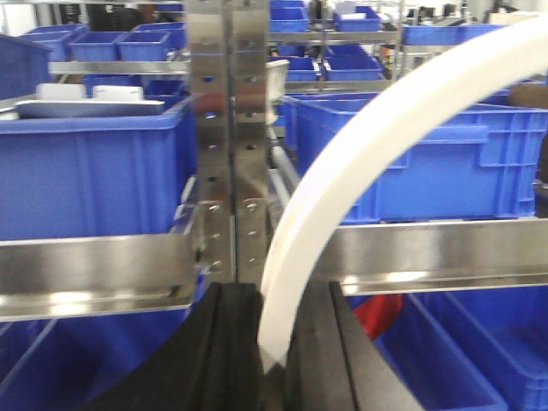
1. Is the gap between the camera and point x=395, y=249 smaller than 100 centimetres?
yes
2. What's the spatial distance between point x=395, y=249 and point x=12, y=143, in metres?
~0.504 metres
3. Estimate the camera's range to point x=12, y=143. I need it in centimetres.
~50.9 centimetres
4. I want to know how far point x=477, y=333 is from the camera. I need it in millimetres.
~1068 millimetres
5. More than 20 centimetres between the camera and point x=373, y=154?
no
